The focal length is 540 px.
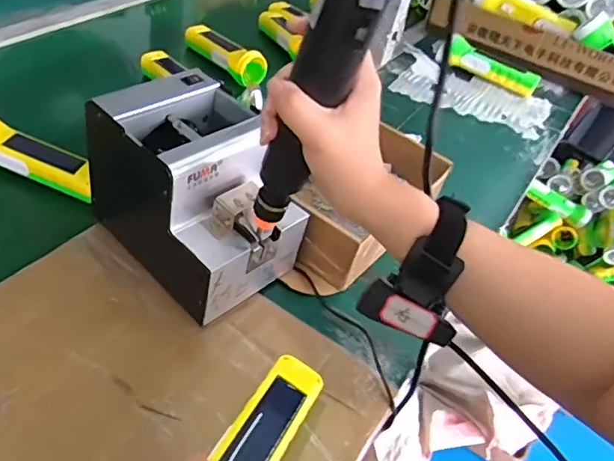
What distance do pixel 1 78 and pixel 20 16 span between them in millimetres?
139

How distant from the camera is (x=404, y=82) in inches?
36.17

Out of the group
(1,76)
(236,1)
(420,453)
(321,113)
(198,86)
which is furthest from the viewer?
(236,1)

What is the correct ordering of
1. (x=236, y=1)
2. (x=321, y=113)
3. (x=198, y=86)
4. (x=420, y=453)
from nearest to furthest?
(x=321, y=113) < (x=198, y=86) < (x=420, y=453) < (x=236, y=1)

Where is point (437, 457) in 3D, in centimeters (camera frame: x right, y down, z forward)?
(26.1, 46.4, 113.9)

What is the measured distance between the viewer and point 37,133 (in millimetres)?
1041

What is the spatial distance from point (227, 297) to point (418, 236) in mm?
181

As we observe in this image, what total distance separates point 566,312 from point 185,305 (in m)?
0.30

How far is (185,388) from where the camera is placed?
42.9 cm

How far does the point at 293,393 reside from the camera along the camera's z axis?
42.3cm

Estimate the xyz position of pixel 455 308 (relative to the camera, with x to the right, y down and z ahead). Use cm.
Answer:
(10.4, 5.7, 40.5)

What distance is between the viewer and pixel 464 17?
1.03 m

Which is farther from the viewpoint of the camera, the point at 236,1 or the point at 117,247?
the point at 236,1

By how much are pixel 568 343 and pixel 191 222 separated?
0.29 metres

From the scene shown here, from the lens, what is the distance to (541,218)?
4.489 ft

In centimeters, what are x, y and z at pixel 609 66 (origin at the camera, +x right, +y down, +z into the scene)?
(46.9, -25.8, 93.4)

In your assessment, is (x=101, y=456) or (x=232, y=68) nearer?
(x=101, y=456)

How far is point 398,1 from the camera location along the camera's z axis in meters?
0.87

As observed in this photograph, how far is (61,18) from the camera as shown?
86.0 centimetres

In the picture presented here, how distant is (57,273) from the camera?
1.583 feet

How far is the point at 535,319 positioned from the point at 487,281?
1.56 inches

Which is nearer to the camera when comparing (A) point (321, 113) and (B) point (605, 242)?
(A) point (321, 113)

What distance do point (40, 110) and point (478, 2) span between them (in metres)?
0.85
